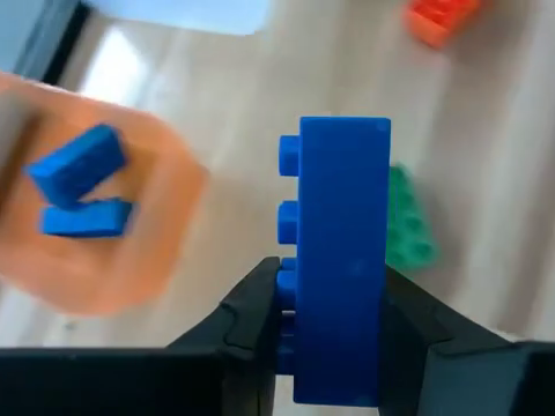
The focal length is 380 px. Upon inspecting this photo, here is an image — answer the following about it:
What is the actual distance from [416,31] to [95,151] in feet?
0.78

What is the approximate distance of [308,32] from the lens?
11.30 inches

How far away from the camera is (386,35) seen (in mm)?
269

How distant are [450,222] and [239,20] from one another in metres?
0.23

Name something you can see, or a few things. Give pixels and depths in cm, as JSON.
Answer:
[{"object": "blue studded plastic brick", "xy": [341, 250], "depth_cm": 8.3}]

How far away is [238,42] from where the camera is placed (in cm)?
30.2

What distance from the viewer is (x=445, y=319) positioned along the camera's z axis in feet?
0.23

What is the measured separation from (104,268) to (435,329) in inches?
10.77

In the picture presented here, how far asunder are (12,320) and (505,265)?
0.36 metres

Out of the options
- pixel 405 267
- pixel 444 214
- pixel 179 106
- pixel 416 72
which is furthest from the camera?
pixel 179 106

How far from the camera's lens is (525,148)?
0.23 m

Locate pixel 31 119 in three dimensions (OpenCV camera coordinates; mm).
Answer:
(-211, -76, 325)

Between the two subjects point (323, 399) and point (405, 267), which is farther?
point (405, 267)

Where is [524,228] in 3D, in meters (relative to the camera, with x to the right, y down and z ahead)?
(0.148, 0.012, 0.219)

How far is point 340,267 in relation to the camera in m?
0.08

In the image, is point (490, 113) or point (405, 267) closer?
point (405, 267)

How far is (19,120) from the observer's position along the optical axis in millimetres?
317

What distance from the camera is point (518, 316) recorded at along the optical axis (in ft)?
0.69
